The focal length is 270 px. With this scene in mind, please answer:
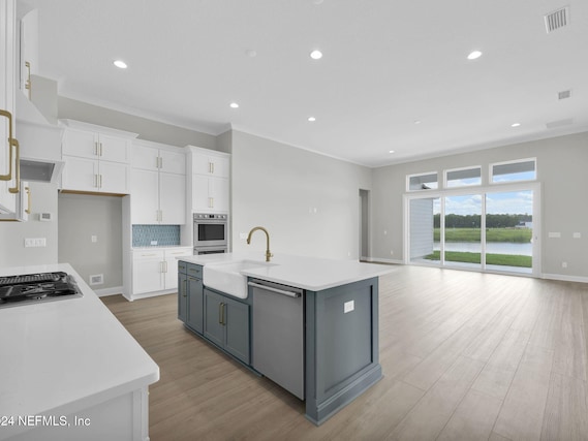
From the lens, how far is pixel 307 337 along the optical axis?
1766 mm

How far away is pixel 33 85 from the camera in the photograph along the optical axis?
3.73 meters

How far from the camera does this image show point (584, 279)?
17.6 ft

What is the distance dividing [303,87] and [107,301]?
14.6 ft

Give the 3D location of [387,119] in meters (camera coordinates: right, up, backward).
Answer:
(1.76, 1.90, -5.08)

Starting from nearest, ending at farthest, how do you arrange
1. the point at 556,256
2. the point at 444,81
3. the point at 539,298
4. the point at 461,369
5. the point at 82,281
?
the point at 82,281 → the point at 461,369 → the point at 444,81 → the point at 539,298 → the point at 556,256

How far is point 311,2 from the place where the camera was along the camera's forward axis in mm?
2425

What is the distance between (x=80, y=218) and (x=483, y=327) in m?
5.92

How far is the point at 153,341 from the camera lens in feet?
9.83

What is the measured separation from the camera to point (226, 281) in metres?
2.41

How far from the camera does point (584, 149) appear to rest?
5.39 m

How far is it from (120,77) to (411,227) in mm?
7699

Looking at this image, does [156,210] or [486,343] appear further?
[156,210]

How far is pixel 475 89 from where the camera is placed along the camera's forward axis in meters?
3.87

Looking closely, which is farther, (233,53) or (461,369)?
(233,53)

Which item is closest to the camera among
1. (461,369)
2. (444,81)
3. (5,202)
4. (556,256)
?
(5,202)

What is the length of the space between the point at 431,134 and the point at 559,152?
9.09ft

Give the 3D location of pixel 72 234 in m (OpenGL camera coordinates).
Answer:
(-3.41, -0.22, -4.43)

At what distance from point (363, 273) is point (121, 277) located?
4.57 m

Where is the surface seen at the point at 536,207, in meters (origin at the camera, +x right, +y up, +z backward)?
(5.51, 0.30, -5.95)

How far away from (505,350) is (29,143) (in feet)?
13.1

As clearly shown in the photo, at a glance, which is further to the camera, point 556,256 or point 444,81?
point 556,256

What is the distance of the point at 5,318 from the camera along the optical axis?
1.15 m
